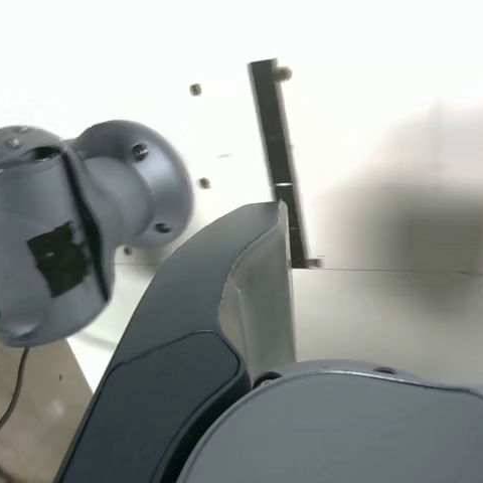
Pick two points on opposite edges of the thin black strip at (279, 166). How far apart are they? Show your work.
Actual size ≈ 14.9 cm
Edge pixels: (261, 60), (297, 268)
Size in pixels = √((297 − 261)² + (268 − 60)²) = 211 px
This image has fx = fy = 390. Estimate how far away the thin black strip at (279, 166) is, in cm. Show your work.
Distance from the camera = focal length × actual size / size in pixels = 390 × 14.9 / 211 = 27.5 cm
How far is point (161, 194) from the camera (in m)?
0.29
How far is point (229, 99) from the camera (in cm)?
26.1
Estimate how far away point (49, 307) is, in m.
0.22
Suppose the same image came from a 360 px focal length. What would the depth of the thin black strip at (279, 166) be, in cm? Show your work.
Distance from the camera = focal length × actual size / size in pixels = 360 × 14.9 / 211 = 25.4 cm
